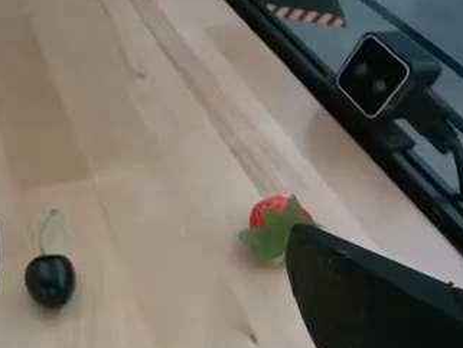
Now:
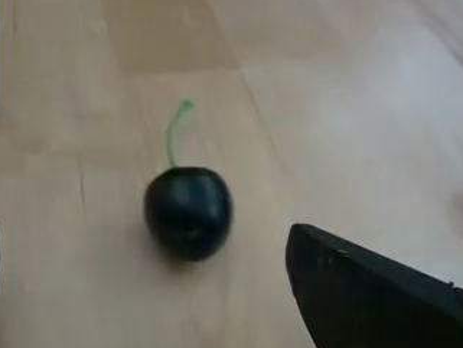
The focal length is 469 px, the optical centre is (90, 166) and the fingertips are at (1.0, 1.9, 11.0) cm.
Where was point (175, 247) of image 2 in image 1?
[43, 302]
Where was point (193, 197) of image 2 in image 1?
[51, 272]
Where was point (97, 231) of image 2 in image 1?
out of view
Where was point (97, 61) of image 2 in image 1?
out of view
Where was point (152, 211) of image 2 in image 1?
[28, 282]
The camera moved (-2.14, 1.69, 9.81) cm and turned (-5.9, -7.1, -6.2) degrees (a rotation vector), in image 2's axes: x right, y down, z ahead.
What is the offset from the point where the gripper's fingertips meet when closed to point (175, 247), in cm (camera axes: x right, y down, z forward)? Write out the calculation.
In image 1: (43, 302)
Lens distortion: small
Without the rotation = (43, 302) rotated by (5.9, 7.1, 6.2) degrees = (90, 248)
Shift in x = 90 - 175 = -85 px
Pixels from centre = 90 - 90 = 0 px
Depth = (focal length * move right - pixels from centre * move ahead) / shift = (469 * (-2.14) - 0 * 9.81) / (-85) = (-1003.66 - 0) / (-85) = -1003.66 / (-85) = 11.8 cm
Right of the camera = (x - centre x) * depth / focal length = (175 - 90) * 11.8 / 469 = 2.1 cm
Down from the camera = (y - centre y) * depth / focal length = (247 - 166) * 11.8 / 469 = 2.0 cm
From the fingertips = (right, down, depth) - fingertips = (2.1, 2.0, 11.8) - (1.0, 1.9, 11.0) = (1.1, 0.1, 0.8) cm
Between the fingers? maybe
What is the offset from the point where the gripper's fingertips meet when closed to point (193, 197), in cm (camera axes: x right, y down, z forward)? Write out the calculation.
In image 1: (51, 272)
Lens distortion: small
Without the rotation = (51, 272) rotated by (5.9, 7.1, 6.2) degrees = (101, 220)
Shift in x = 101 - 193 = -92 px
Pixels from centre = 101 - 90 = 11 px
Depth = (focal length * move right - pixels from centre * move ahead) / shift = (469 * (-2.14) - 11 * 9.81) / (-92) = (-1003.66 - 107.91) / (-92) = -1111.57 / (-92) = 12.1 cm
Right of the camera = (x - centre x) * depth / focal length = (193 - 90) * 12.1 / 469 = 2.7 cm
Down from the camera = (y - centre y) * depth / focal length = (197 - 166) * 12.1 / 469 = 0.8 cm
From the fingertips = (right, down, depth) - fingertips = (2.7, 0.8, 12.1) - (1.0, 1.9, 11.0) = (1.7, -1.1, 1.1) cm
Between the fingers? maybe
